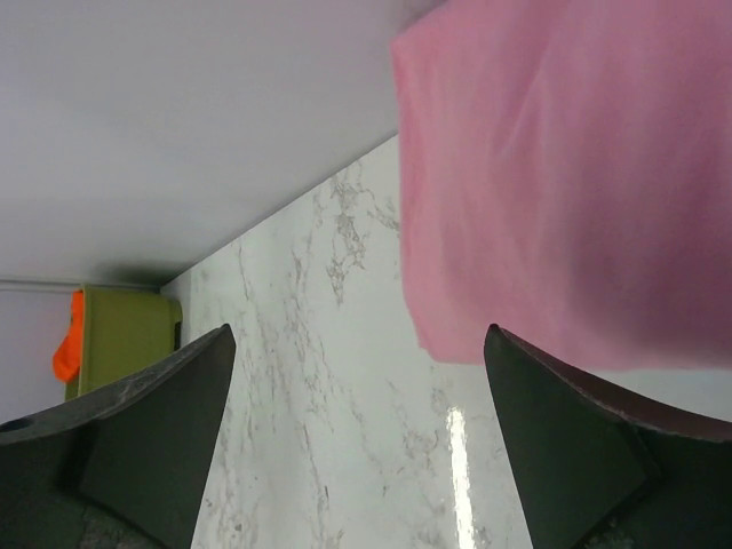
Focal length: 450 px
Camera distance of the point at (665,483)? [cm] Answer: The point at (665,483) sits about 6.1 centimetres away.
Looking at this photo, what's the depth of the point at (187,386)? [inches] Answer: Somewhere near 4.3 inches.
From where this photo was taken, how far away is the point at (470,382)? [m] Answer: Its depth is about 0.309 metres.
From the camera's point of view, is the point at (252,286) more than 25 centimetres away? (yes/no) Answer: Yes.
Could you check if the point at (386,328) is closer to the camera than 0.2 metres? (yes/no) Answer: No.
